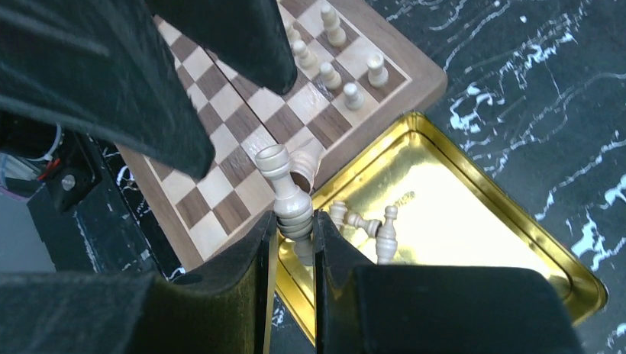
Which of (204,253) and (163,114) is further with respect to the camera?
(204,253)

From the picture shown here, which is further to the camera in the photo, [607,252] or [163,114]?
[607,252]

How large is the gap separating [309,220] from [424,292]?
0.348 feet

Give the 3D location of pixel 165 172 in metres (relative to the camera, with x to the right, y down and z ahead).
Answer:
(-0.149, -0.005, 0.333)

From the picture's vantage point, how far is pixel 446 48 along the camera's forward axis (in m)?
0.29

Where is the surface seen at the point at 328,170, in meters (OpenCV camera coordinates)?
(0.013, -0.005, 0.280)

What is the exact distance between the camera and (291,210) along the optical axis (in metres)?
0.13

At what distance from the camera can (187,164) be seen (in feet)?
0.29

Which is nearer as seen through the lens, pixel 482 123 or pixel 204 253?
pixel 482 123

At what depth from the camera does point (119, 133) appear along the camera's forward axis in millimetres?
85

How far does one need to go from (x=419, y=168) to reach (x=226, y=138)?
179mm

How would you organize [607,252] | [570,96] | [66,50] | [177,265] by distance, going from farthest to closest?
[177,265], [570,96], [607,252], [66,50]

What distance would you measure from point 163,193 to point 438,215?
0.848ft

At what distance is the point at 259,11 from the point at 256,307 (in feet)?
0.33

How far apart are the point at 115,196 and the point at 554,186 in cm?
43.7

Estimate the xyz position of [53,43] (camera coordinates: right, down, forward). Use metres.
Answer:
(-0.058, -0.029, 0.073)

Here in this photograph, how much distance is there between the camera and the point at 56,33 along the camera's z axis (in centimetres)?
7.1

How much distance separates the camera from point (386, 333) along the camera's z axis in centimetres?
3.0

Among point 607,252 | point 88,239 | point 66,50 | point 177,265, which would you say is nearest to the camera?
point 66,50

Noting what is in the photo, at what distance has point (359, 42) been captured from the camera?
294 mm

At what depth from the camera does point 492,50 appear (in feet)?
0.93

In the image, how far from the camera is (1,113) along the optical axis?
35.0 centimetres

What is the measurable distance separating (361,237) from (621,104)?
22.0 centimetres
